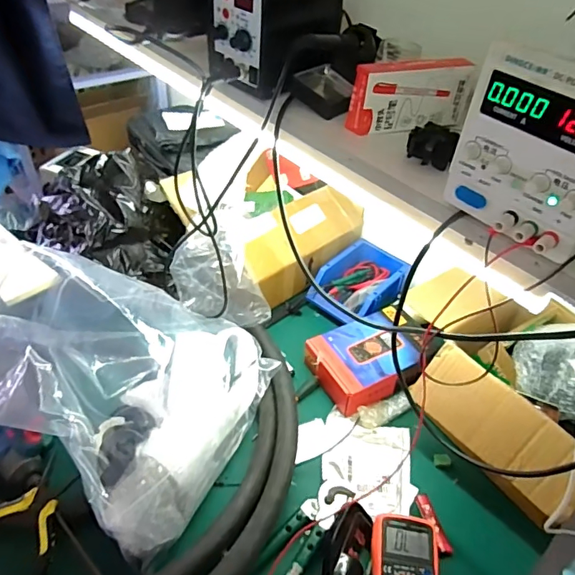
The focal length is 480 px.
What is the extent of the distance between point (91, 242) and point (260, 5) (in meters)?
0.496

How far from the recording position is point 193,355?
72.8 centimetres

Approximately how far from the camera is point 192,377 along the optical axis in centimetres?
71.7

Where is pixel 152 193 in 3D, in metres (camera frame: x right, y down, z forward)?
(-0.317, -0.220, 1.141)

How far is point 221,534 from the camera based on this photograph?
0.601m

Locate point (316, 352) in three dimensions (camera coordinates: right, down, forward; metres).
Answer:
(0.049, 0.107, 0.785)

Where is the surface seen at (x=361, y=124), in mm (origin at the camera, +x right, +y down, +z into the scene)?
(88, -193, 562)

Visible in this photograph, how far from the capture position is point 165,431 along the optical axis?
2.133 feet

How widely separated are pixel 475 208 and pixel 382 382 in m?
0.402

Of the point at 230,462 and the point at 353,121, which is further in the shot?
the point at 230,462

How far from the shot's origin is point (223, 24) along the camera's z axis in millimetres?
589

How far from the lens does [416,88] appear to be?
21.67 inches

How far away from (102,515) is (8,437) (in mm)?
188

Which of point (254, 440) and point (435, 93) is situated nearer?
point (435, 93)

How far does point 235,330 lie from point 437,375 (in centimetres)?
32.0

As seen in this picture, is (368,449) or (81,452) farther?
(368,449)

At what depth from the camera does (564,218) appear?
0.376 metres

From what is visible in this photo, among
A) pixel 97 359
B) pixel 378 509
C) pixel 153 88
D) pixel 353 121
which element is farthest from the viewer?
pixel 153 88

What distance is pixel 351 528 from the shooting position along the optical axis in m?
0.616

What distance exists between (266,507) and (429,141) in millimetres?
489

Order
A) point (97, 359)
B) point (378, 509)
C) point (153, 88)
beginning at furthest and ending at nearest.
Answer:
point (153, 88) → point (97, 359) → point (378, 509)

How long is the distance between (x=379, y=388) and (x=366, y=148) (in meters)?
0.394

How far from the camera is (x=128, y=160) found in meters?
0.939
